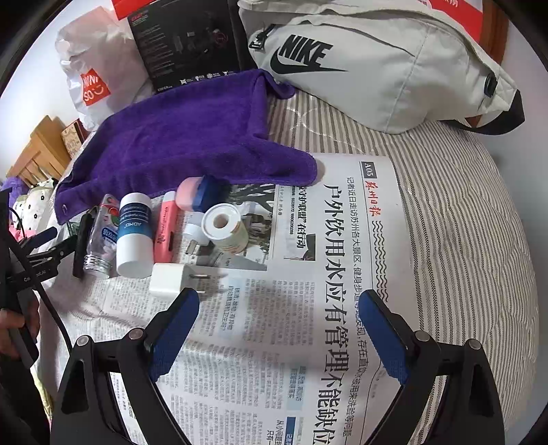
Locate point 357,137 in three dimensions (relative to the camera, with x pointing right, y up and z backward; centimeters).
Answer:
(9.3, 11.3, -22.0)

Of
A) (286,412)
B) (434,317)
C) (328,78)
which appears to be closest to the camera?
(286,412)

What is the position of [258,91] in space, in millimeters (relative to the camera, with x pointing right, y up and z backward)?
(-27, 183, -228)

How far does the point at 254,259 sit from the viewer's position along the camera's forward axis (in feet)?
0.528

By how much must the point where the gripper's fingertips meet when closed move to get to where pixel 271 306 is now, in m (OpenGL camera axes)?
(-0.006, -0.015, -0.013)

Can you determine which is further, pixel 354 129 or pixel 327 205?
pixel 354 129

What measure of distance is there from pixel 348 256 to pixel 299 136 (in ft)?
0.493

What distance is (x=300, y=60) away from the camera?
0.214 meters

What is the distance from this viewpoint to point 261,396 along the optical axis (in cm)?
11.0

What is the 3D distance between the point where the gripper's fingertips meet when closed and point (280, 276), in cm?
2.4

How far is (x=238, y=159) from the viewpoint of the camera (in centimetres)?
17.1

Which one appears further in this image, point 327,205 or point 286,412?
point 327,205

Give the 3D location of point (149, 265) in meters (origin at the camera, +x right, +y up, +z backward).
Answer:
(-0.106, -0.027, -0.148)

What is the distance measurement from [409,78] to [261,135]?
166 millimetres

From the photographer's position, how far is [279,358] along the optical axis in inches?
4.63

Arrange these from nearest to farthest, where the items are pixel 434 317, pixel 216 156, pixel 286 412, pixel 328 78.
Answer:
pixel 286 412, pixel 434 317, pixel 216 156, pixel 328 78

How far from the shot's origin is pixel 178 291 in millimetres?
126

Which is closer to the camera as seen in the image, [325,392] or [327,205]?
[325,392]

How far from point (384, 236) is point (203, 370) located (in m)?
0.171

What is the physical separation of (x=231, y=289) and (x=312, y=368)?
81 millimetres

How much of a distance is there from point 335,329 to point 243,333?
62 millimetres

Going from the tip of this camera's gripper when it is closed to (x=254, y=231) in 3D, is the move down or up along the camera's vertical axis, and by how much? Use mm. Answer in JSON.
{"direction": "up", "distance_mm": 37}

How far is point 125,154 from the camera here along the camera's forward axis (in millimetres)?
243

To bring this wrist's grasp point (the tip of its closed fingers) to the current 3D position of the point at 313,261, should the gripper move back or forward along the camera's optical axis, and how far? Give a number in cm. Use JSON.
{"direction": "forward", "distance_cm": 2.6}

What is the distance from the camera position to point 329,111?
0.817 ft

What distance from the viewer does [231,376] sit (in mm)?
116

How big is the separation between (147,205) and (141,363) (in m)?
0.160
